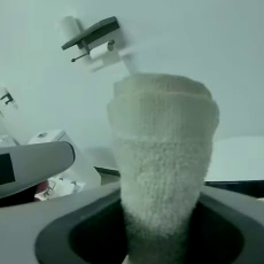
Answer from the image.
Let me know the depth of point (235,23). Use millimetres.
389
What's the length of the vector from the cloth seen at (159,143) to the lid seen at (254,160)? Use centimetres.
53.3
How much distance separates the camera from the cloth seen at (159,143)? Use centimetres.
7.2
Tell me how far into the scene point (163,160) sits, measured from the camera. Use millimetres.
72
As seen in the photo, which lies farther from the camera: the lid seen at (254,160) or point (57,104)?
point (57,104)
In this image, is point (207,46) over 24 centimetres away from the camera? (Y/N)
Y
